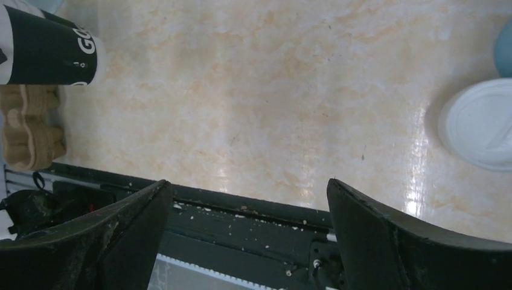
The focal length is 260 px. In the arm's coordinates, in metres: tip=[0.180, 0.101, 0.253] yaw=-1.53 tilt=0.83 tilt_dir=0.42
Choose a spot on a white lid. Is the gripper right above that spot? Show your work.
White lid: at (475, 119)
Where the gripper would land: (316, 142)
Gap right in the picture ≈ 0.171 m
Gap up in the picture ≈ 0.036 m
Picture right, in the arm's axes = (cos(yaw), sin(yaw)) = (cos(-1.53), sin(-1.53)) = (0.041, -0.999)
Picture up, in the arm's axes = (-sin(yaw), cos(yaw)) = (0.999, 0.041)
Move = gap right · picture right + gap up · picture up = 0.171 · (0.041, -0.999) + 0.036 · (0.999, 0.041) = (0.043, -0.169) m
Target = tip + move = (0.180, 0.101) + (0.043, -0.169) = (0.223, -0.068) m
Length of the move = √(0.043² + (-0.169)²) = 0.174 m
Lined up (within 0.02 m)? 0.174 ≥ 0.02, so no
